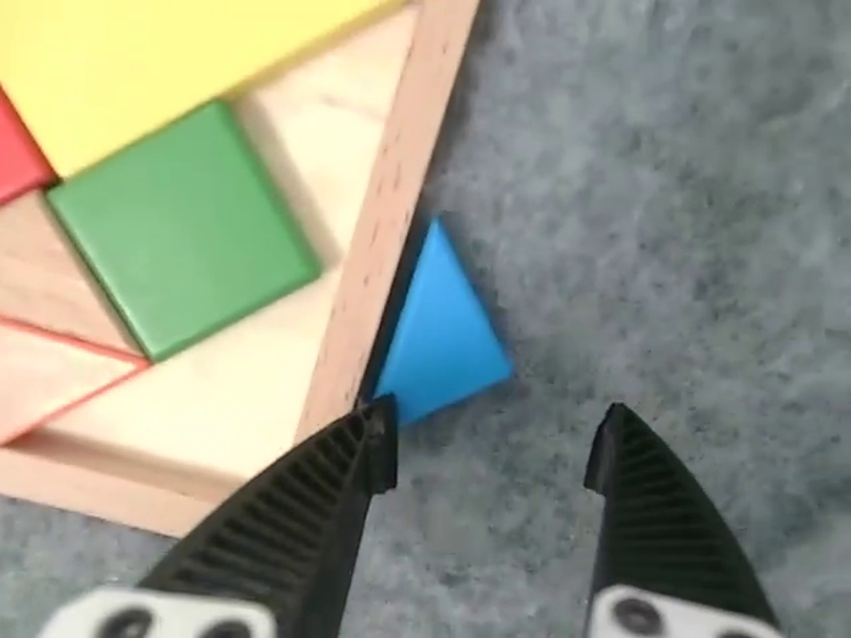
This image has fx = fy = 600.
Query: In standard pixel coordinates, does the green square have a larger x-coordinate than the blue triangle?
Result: No.
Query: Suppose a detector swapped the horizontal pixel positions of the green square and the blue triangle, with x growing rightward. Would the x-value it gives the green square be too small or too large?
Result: Too large.
